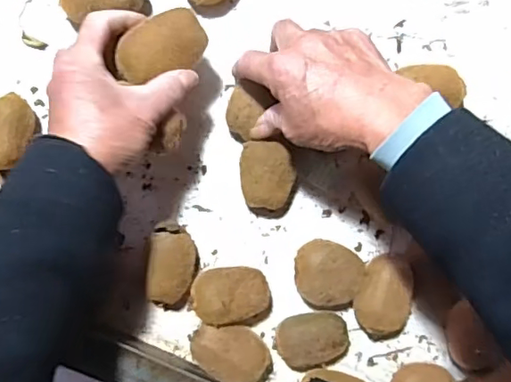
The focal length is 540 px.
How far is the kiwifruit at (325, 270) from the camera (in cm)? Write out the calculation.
Edges: (294, 272), (364, 272)
True size ≈ 6.2 cm
Size in pixels = 364 - 294 = 70 px
Depth = focal length · true size / size in pixels = 540 · 6.2 / 70 = 47.8 cm
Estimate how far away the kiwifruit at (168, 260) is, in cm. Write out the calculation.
Edges: (177, 224), (168, 308)
True size ≈ 7.3 cm
Size in pixels = √((177 - 168)² + (308 - 224)²) = 84 px
Depth = focal length · true size / size in pixels = 540 · 7.3 / 84 = 46.9 cm
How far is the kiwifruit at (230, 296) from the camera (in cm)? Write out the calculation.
Edges: (190, 296), (271, 296)
True size ≈ 6.9 cm
Size in pixels = 271 - 190 = 81 px
Depth = focal length · true size / size in pixels = 540 · 6.9 / 81 = 46.0 cm
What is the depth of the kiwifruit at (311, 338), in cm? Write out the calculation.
Edges: (274, 341), (349, 341)
True size ≈ 6.7 cm
Size in pixels = 349 - 274 = 75 px
Depth = focal length · true size / size in pixels = 540 · 6.7 / 75 = 48.2 cm
